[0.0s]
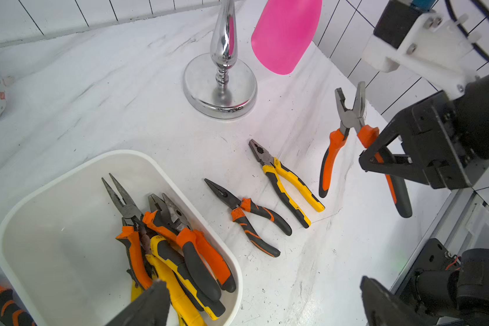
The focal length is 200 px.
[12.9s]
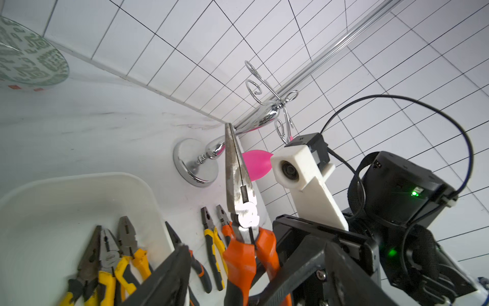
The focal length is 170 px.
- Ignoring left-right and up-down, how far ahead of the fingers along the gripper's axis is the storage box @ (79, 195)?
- Around 14.4 centimetres forward.
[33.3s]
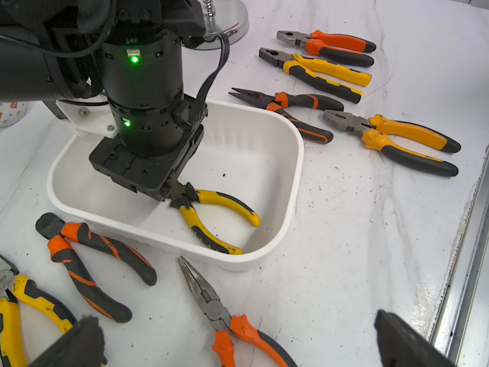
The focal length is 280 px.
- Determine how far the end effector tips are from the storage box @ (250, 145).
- The fingertips are 26.0 centimetres from the storage box @ (250, 145).
